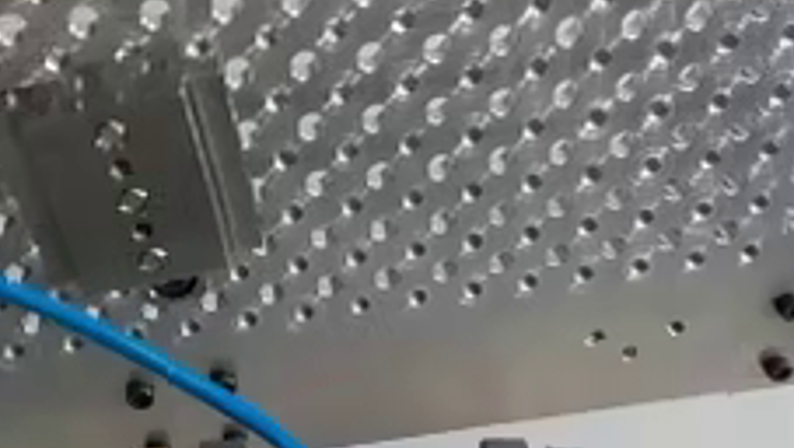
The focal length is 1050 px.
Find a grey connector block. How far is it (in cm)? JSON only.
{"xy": [117, 145], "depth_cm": 19.7}
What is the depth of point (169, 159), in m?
0.201
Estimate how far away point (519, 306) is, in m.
0.378
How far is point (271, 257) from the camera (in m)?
0.349
